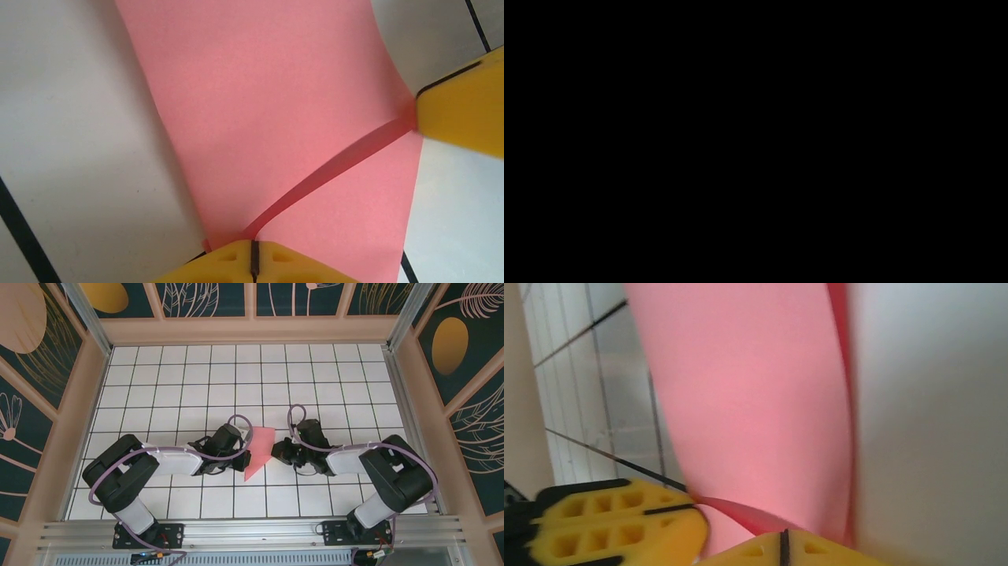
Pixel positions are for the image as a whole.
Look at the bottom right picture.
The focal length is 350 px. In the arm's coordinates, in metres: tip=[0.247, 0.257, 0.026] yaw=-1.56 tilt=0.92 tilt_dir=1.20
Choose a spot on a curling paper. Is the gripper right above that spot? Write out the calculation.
Curling paper: at (747, 372)
Where the gripper would land: (821, 534)
Offset right in the image ≈ -0.027 m
Offset up in the image ≈ 0.046 m
Image right, in the arm's axes = (cos(yaw), sin(yaw)) = (cos(-1.56), sin(-1.56)) = (0.011, -1.000)
Image up, in the arm's axes = (-sin(yaw), cos(yaw)) = (1.000, 0.011)
Move = offset right × image right + offset up × image up = -0.027 × (0.011, -1.000) + 0.046 × (1.000, 0.011) = (0.046, 0.028) m
Goal = tip + move = (0.247, 0.257) + (0.046, 0.028) = (0.293, 0.285) m
Length of the move = √(0.046² + 0.028²) = 0.054 m
Lined up (within 0.02 m)? 0.054 ≥ 0.02, so no
